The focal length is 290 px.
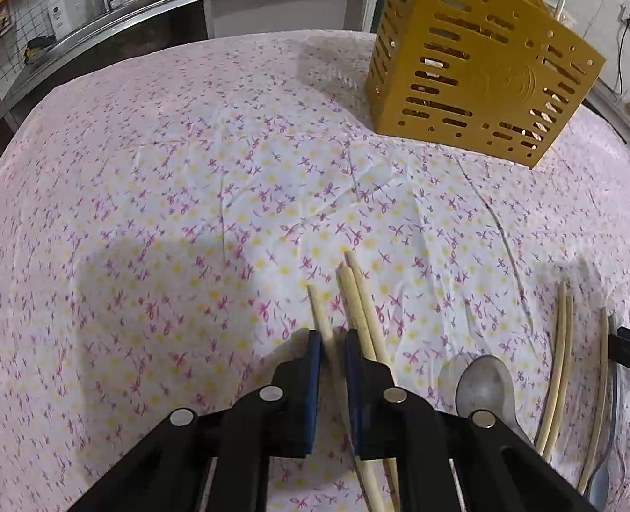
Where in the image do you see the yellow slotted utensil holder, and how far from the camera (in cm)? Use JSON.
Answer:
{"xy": [477, 73], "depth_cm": 13.2}

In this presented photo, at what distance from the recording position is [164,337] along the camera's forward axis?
0.117 meters

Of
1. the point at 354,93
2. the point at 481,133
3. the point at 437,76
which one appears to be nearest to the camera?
the point at 437,76

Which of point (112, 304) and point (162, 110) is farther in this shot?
point (162, 110)

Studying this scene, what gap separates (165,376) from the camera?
109mm

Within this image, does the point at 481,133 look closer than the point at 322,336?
No

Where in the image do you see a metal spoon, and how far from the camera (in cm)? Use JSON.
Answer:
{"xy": [486, 384], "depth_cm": 11.4}

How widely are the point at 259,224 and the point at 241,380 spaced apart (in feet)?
0.253

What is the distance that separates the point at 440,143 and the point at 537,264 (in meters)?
0.111

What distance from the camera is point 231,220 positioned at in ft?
0.479

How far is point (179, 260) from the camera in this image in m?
0.134

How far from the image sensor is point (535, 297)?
13.7 centimetres

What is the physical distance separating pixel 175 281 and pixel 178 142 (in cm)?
10.1

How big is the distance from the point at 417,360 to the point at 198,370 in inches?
3.91

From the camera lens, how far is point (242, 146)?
0.558 feet

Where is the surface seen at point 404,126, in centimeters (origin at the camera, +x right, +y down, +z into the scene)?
(6.1, -9.1, 18.0)

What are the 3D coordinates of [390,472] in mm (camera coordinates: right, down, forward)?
(32, 96, 98)

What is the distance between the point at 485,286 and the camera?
0.138 meters

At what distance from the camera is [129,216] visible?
0.143 meters
